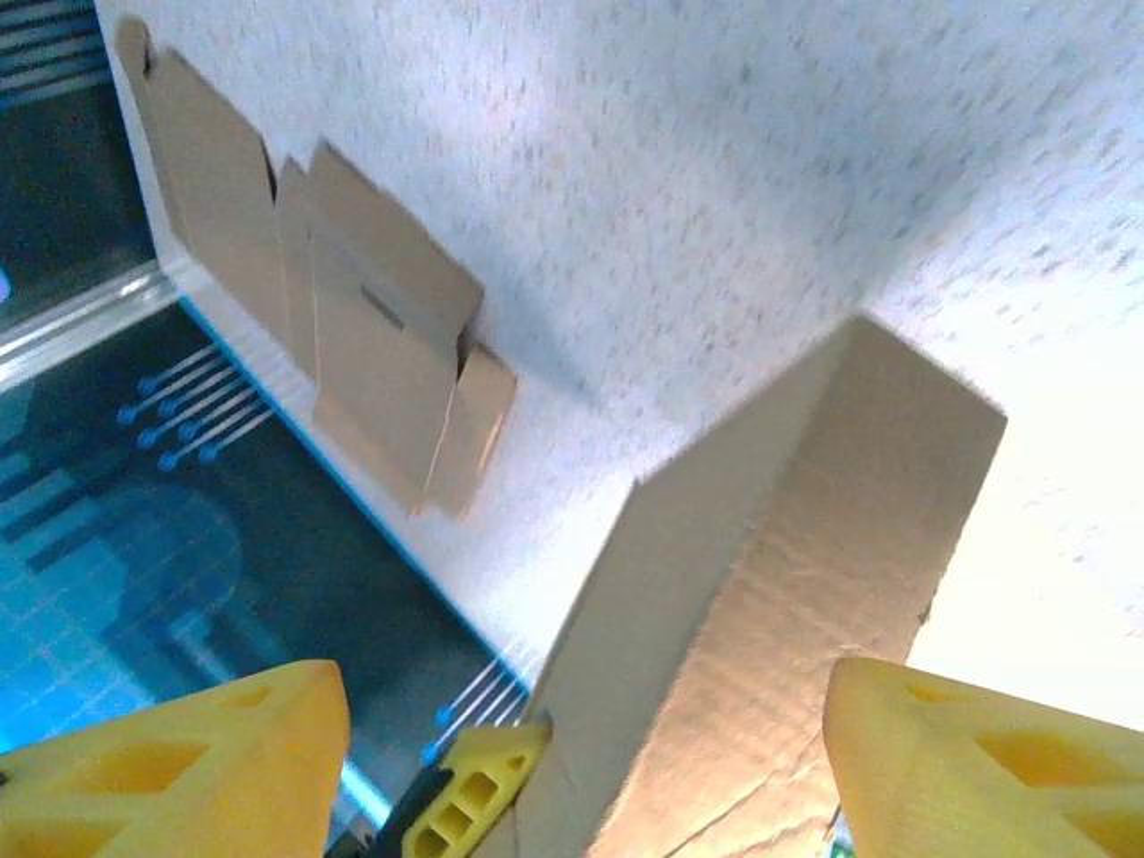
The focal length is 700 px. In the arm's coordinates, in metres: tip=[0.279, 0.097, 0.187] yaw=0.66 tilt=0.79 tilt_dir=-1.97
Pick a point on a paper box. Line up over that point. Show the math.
Paper box: pixel (789, 546)
Where the gripper would land: (861, 380)
Error right in the picture ≈ 0.005 m, ignoring height (the point only appears left of the landing spot because of the viewpoint)
Error up in the picture ≈ -0.018 m
Picture right, in the arm's axes = (cos(yaw), sin(yaw)) = (cos(0.66), sin(0.66)) = (0.790, 0.613)
Picture up, in the arm's axes = (-sin(yaw), cos(yaw)) = (-0.613, 0.790)
Move = error right × picture right + error up × picture up = 0.005 × (0.790, 0.613) + (-0.018) × (-0.613, 0.790) = (0.015, -0.011) m
New position = tip + move = (0.279, 0.097) + (0.015, -0.011) = (0.294, 0.086) m
Distance to move = √(0.015² + (-0.011)²) = 0.019 m
Lined up already (within 0.02 m)? 0.019 < 0.02, so yes
